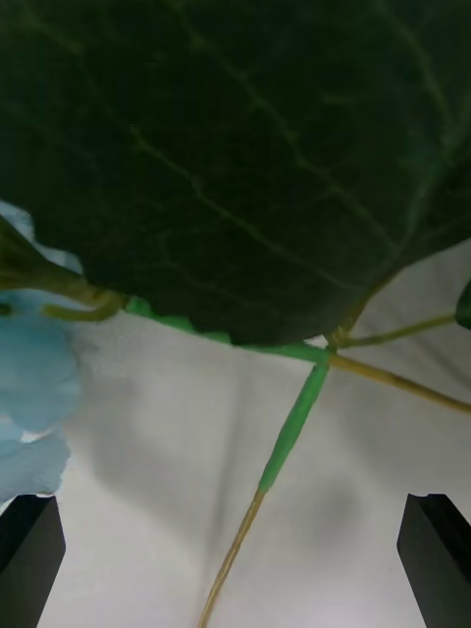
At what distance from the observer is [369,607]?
143 millimetres

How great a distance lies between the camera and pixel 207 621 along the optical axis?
0.469ft

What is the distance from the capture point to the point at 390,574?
14.0 cm
